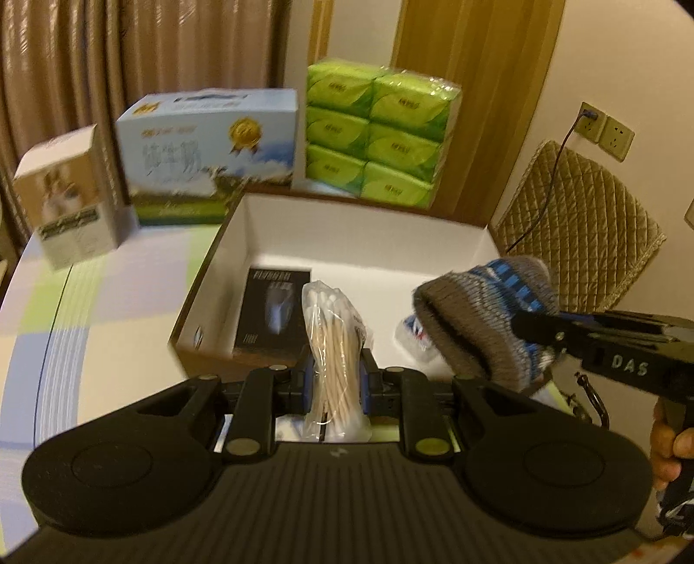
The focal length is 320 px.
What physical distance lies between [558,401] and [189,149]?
634 mm

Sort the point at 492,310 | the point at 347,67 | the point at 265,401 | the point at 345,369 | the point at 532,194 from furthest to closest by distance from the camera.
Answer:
1. the point at 532,194
2. the point at 347,67
3. the point at 492,310
4. the point at 345,369
5. the point at 265,401

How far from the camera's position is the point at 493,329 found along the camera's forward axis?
184 mm

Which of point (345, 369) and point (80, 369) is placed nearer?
point (345, 369)

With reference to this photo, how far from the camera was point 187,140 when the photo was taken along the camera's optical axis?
1.306 ft

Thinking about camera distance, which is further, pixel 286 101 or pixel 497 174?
pixel 497 174

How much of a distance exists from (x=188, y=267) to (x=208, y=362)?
25.2 centimetres

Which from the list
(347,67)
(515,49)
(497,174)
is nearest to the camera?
(347,67)

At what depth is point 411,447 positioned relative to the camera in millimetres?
59

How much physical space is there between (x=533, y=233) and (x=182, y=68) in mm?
1319

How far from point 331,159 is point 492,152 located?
49.2cm

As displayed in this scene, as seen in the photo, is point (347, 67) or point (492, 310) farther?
point (347, 67)

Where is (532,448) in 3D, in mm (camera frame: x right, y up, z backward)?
(40, -35, -51)

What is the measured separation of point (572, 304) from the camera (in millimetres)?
672

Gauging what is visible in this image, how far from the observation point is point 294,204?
0.411 m

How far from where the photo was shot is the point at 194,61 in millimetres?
922

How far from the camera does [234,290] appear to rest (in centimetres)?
40.4

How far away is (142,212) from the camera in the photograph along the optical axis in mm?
463

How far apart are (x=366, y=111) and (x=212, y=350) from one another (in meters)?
0.438

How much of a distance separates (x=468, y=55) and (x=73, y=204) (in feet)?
2.587

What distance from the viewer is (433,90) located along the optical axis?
425 mm

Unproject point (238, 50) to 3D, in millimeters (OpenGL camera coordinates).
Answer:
(-402, 906, -1017)

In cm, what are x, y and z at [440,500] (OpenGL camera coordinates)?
(1.8, -3.9, -4.4)
